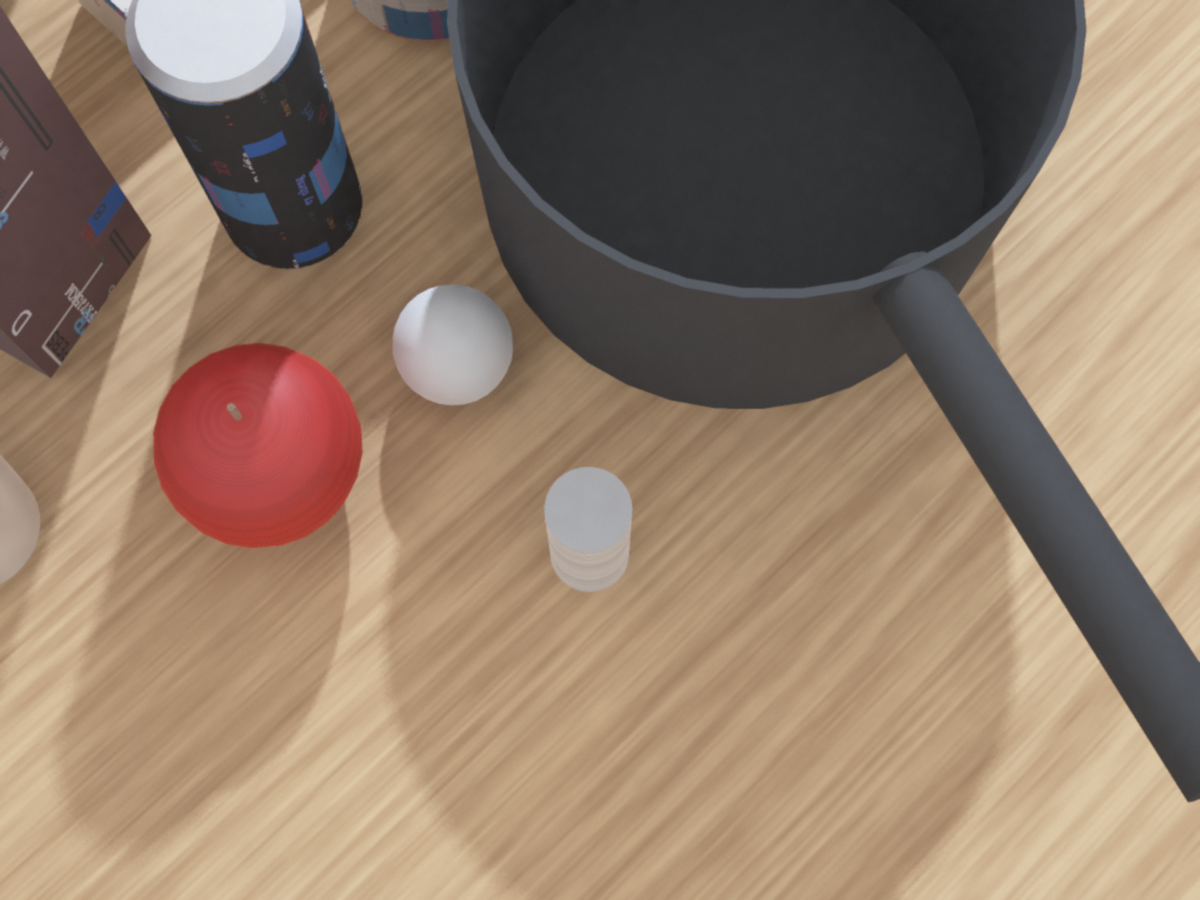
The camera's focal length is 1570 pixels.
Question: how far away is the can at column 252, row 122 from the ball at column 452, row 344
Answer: About 102 millimeters, straight-line.

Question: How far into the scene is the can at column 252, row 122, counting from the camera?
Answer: About 482 millimeters from the camera.

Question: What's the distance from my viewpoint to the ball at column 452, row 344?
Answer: It's roughly 538 millimeters from the lens.

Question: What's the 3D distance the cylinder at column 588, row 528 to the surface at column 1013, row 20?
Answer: About 234 millimeters.

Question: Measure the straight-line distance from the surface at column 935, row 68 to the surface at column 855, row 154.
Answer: Around 49 millimeters.

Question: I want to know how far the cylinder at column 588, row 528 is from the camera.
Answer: Approximately 497 millimeters.

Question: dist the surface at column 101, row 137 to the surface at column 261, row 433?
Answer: roughly 174 millimeters

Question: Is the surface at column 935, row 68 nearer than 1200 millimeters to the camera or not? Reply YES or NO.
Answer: YES

